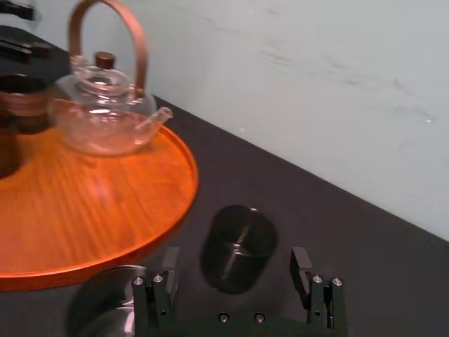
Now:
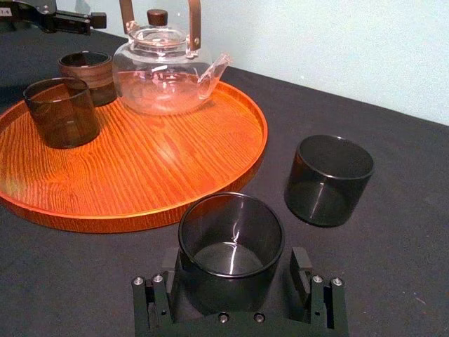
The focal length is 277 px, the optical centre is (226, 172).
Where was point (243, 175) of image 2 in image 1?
[164, 234]
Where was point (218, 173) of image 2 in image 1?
[141, 227]
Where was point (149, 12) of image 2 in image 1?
[97, 55]
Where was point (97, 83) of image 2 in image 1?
[28, 112]
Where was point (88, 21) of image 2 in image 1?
[29, 52]
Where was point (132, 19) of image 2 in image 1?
[79, 54]
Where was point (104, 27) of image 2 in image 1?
[47, 58]
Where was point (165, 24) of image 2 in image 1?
[111, 67]
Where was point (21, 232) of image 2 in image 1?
out of view
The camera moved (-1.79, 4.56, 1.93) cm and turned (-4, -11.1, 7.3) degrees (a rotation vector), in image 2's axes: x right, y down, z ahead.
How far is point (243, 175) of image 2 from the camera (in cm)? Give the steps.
Same point in image 1: (164, 234)
Lens distortion: small
With the camera's turn undone = (164, 234) rotated by (4, 11.1, -7.3) degrees = (226, 217)
Disparity in y = 217 - 175 = 42 px
Pixels from centre = 217 - 172 = 45 px
Depth = (focal length × move down - pixels from centre × move ahead) / disparity = (277 × 4.56 - 45 × 1.93) / 42 = (1263.12 - 86.85) / 42 = 1176.27 / 42 = 28.0 cm
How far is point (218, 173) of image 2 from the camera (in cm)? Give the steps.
Same point in image 1: (141, 227)
Lens distortion: small
With the camera's turn undone = (141, 227) rotated by (4, 11.1, -7.3) degrees = (204, 212)
Disparity in y = 212 - 173 = 39 px
Pixels from centre = 212 - 172 = 40 px
Depth = (focal length × move down - pixels from centre × move ahead) / disparity = (277 × 4.56 - 40 × 1.93) / 39 = (1263.12 - 77.2) / 39 = 1185.92 / 39 = 30.4 cm
